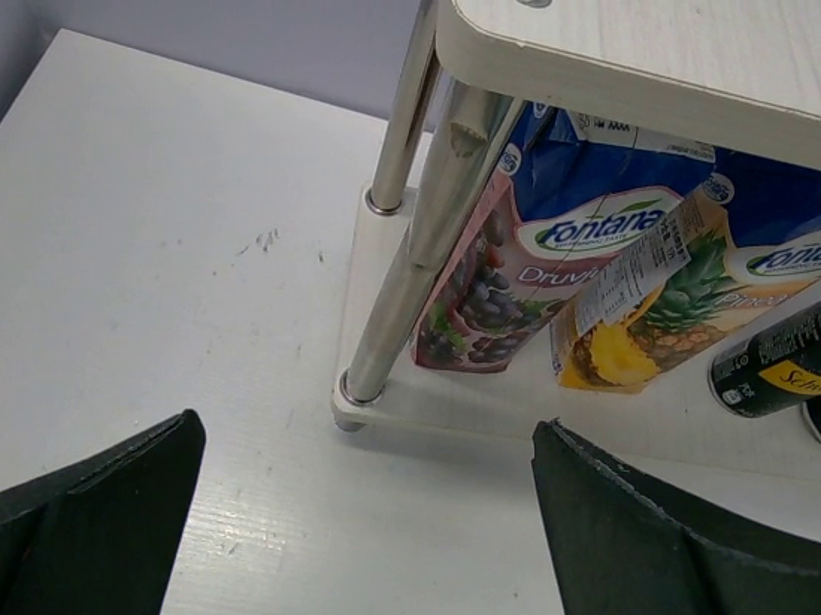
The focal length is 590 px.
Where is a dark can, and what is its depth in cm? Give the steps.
Position in the image: (806, 357)
Opposite edges: (782, 320), (820, 395)
Span in the image = sqrt((820 - 782)**2 + (395 - 320)**2) = 84 px
True span ~ 5.4 cm
Distance = focal length * true span / span in the image = 590 * 5.4 / 84 = 37.9 cm
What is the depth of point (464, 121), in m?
0.176
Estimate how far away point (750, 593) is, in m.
0.060
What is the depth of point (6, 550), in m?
0.075
